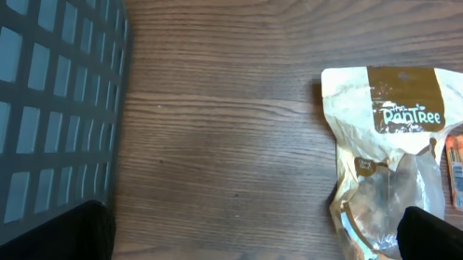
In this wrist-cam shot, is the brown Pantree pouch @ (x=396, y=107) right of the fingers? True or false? True
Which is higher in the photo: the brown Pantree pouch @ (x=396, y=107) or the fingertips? The brown Pantree pouch @ (x=396, y=107)
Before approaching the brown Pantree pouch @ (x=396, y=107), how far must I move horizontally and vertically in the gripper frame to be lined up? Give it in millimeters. Right by 130mm / down by 44mm
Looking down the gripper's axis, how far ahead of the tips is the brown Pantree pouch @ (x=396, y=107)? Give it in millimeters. Around 177mm
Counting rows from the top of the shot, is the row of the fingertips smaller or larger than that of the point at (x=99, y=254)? Smaller
